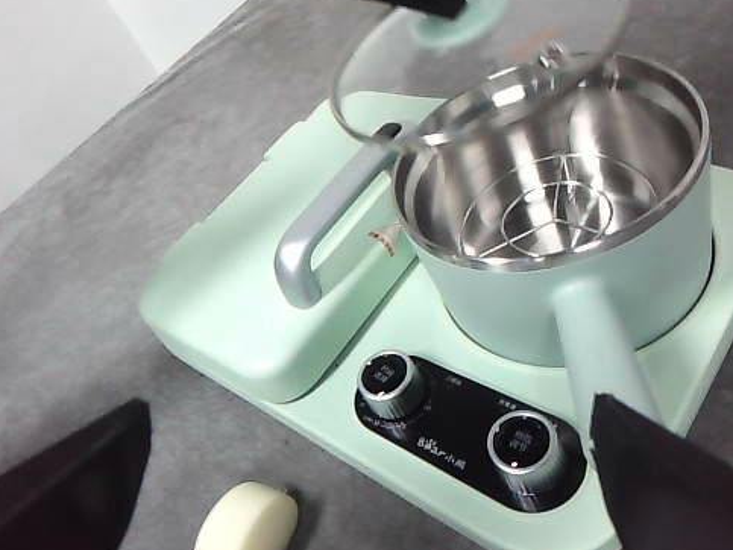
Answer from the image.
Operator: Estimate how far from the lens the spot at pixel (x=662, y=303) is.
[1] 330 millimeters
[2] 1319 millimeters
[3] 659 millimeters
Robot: [1] 330 millimeters
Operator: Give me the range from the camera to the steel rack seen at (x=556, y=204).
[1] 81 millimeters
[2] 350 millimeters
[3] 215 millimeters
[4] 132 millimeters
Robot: [2] 350 millimeters
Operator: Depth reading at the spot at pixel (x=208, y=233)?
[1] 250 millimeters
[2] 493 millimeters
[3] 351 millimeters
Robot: [2] 493 millimeters
